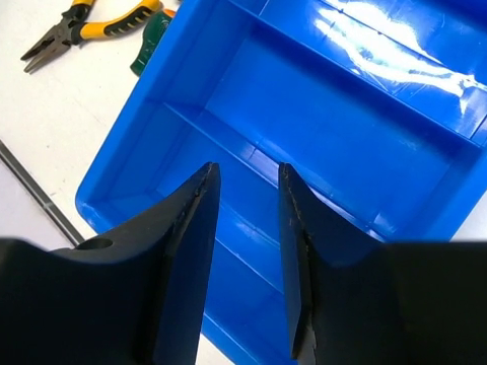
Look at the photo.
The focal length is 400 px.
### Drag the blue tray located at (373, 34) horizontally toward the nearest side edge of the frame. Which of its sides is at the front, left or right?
Right

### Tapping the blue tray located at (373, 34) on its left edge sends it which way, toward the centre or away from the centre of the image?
Away from the centre

